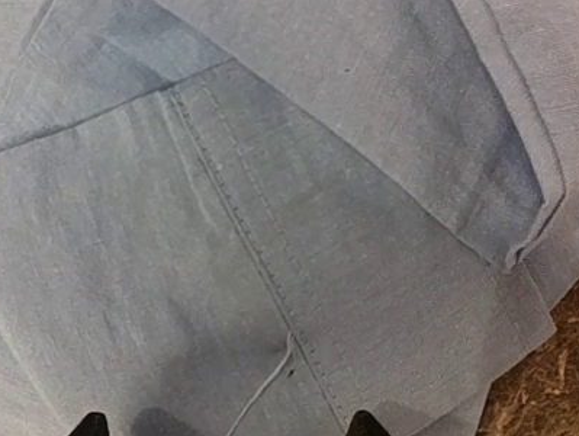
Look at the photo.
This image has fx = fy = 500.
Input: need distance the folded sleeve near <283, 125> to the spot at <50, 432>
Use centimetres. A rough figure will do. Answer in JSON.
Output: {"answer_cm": 11}
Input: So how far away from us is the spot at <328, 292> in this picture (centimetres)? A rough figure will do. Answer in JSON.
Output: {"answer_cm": 11}
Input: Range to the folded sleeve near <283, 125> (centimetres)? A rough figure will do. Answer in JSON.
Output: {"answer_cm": 11}
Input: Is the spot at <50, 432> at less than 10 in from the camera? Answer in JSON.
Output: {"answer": true}
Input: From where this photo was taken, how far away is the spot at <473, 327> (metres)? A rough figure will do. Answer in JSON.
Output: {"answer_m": 0.11}
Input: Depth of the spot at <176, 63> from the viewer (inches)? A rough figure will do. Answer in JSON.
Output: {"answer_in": 4}
